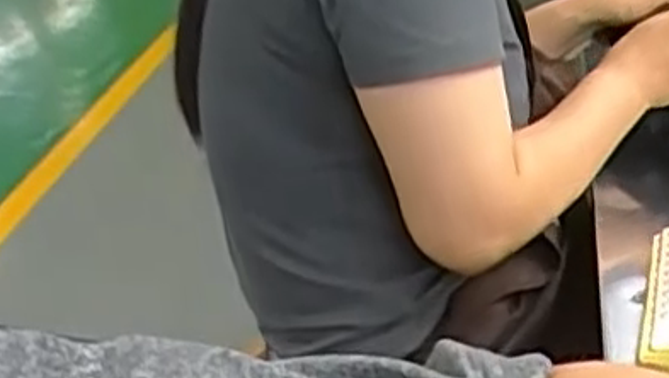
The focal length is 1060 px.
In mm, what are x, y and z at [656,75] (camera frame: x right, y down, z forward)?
(286, -101, 933)

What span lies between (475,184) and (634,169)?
284mm

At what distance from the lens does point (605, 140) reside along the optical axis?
922 mm

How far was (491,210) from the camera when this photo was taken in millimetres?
800

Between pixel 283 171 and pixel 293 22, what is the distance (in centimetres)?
16.3

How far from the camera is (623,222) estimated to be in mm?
1023

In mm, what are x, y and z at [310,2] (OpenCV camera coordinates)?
(-15, -117, 671)

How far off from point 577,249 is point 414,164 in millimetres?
238

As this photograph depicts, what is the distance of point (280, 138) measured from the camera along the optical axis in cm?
80.0

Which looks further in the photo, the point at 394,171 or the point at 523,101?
the point at 523,101

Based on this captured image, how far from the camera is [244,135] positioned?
823mm

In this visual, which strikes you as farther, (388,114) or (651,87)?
(651,87)

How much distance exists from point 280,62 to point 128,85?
217.6 centimetres

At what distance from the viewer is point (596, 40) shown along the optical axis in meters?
1.111

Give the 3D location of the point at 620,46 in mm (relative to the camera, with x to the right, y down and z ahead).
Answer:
(263, -131, 968)

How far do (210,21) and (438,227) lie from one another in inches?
9.01

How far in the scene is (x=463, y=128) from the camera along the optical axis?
76.2 centimetres

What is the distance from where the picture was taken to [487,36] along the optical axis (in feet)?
2.495

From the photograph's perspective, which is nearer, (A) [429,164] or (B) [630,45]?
(A) [429,164]

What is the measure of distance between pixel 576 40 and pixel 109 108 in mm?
1958

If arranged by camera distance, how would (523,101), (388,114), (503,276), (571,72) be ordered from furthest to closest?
(571,72)
(523,101)
(503,276)
(388,114)

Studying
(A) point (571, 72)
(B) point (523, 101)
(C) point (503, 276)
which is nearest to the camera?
(C) point (503, 276)

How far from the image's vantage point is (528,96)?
3.049 feet
